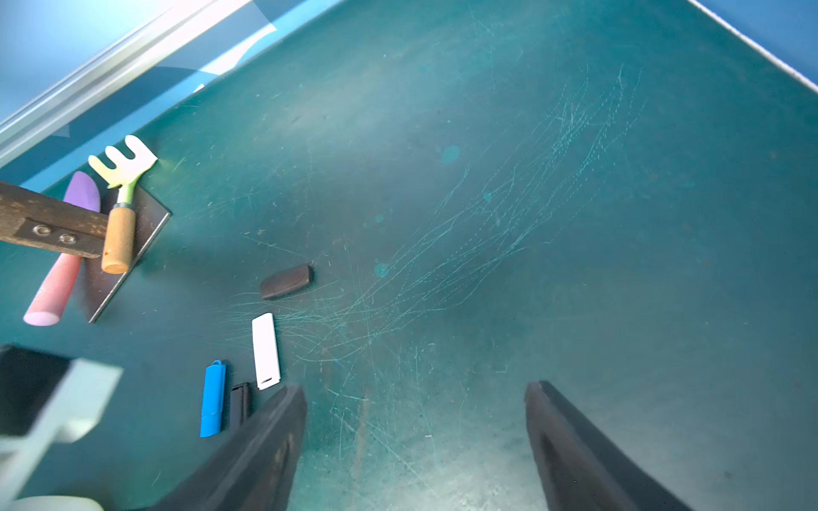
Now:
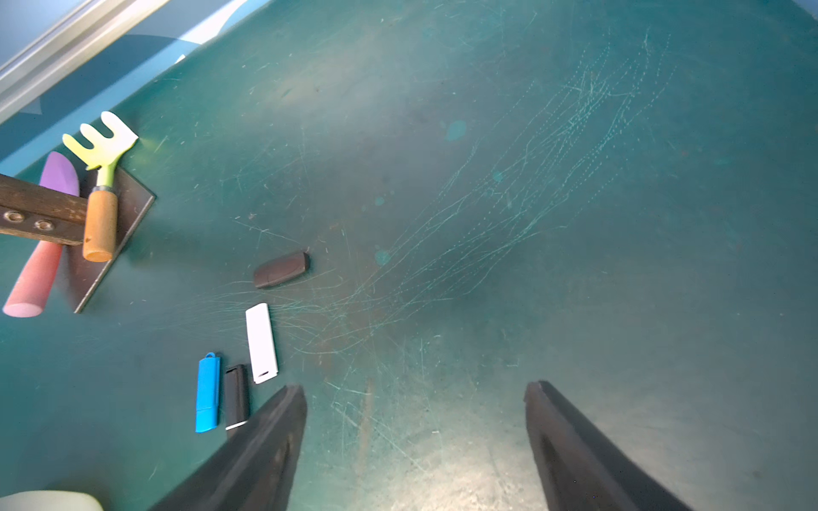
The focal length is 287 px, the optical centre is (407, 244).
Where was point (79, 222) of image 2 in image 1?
[100, 237]
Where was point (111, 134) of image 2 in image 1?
[133, 156]
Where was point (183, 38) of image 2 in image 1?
[203, 70]
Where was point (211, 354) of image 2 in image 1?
[217, 362]
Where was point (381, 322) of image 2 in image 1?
[379, 331]
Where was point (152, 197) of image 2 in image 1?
[168, 213]
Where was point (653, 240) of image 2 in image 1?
[629, 255]
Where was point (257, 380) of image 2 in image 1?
[261, 386]
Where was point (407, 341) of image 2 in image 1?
[403, 349]
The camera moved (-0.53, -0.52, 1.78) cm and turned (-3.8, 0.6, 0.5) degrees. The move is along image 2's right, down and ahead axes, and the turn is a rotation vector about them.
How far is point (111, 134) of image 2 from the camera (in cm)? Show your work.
Same point in image 1: (133, 156)
Lens distortion: small
Without the rotation = (133, 156) rotated by (3.8, -0.6, -0.5) degrees = (120, 136)
Parallax in x = 120 - 111 = 9 px, too small to triangulate
Depth ≈ 40.7 cm
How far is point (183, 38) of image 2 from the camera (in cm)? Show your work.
Same point in image 1: (203, 70)
Lens distortion: small, but non-square pixels can throw off triangulation
Depth ≈ 41.4 cm
